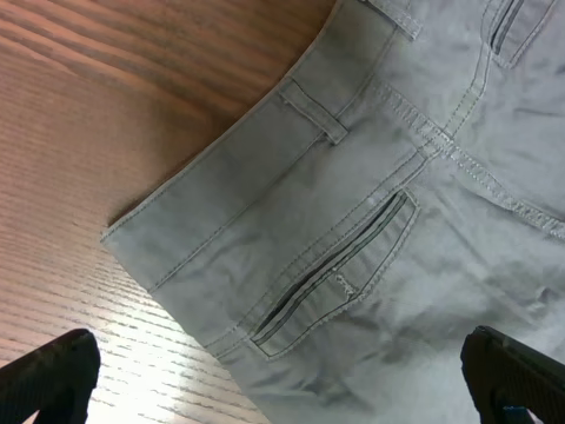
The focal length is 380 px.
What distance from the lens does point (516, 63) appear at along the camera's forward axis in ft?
0.858

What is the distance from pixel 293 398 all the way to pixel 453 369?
0.114 m

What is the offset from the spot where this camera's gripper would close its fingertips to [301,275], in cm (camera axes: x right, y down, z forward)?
(1.3, 0.5, 14.4)

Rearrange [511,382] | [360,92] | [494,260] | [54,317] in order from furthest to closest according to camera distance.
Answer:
[494,260] > [360,92] > [54,317] > [511,382]

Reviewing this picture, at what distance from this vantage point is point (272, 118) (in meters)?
0.231

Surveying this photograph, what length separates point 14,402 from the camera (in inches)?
2.61

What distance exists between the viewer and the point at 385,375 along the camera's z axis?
0.254 meters

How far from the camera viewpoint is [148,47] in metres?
0.215

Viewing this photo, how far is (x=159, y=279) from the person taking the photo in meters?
0.223

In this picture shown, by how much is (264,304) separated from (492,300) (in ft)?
0.530

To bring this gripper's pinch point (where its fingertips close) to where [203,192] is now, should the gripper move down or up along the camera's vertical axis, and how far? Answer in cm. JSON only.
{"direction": "up", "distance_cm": 4.5}

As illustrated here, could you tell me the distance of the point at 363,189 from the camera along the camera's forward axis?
24.4 cm

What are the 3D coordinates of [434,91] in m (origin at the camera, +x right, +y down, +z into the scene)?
(0.100, -0.079, 0.251)

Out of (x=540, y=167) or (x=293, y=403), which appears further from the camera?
(x=540, y=167)

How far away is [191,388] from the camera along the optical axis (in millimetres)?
230

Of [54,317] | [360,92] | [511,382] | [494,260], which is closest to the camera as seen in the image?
[511,382]

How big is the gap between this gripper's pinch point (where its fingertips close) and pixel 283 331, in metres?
0.149

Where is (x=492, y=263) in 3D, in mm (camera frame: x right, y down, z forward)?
(146, 36, 265)

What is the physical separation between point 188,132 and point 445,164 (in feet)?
0.548

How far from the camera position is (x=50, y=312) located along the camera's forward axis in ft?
0.697

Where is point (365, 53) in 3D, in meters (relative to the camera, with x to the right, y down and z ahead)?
(0.052, -0.100, 0.240)

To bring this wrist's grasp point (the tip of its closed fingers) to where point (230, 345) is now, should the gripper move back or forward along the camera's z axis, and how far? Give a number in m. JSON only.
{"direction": "forward", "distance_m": 0.138}

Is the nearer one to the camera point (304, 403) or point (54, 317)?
point (54, 317)

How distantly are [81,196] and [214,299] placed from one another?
96 mm

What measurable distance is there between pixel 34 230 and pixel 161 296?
0.256ft

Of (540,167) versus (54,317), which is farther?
(540,167)

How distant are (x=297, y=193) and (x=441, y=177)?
0.100 meters
